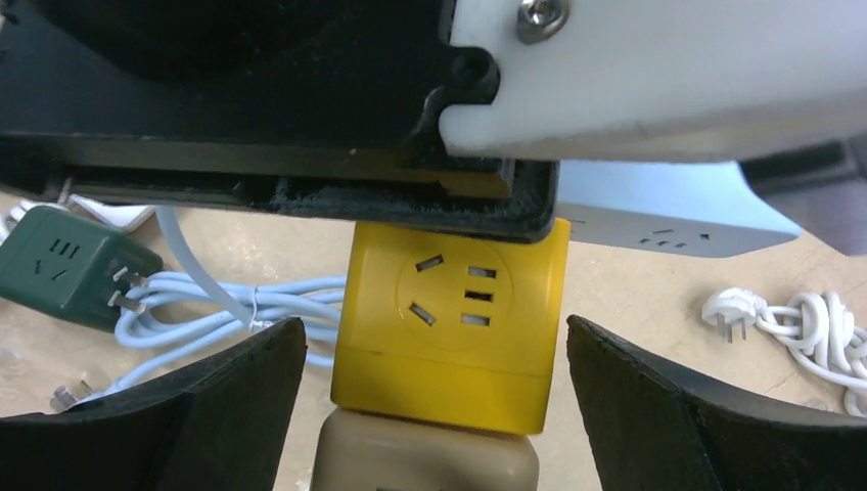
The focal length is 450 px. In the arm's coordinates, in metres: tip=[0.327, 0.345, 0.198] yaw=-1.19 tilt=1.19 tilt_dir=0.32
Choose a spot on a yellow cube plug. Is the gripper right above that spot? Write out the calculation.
Yellow cube plug: at (447, 340)
Where the gripper would land: (436, 330)
Gap right in the image ≈ -0.001 m
Gap up in the image ≈ -0.009 m
Image right, in the arm's axes = (cos(yaw), sin(yaw)) = (cos(-1.19), sin(-1.19)) = (0.372, -0.928)
Image up, in the arm's axes = (-sin(yaw), cos(yaw)) = (0.928, 0.372)
Move = gap right × image right + gap up × image up = -0.001 × (0.372, -0.928) + (-0.009) × (0.928, 0.372) = (-0.009, -0.002) m
Target = tip + move = (0.327, 0.345) + (-0.009, -0.002) = (0.318, 0.343) m
Distance to move = √((-0.009)² + (-0.002)²) = 0.009 m
Lined up (within 0.02 m)? 0.009 < 0.02, so yes
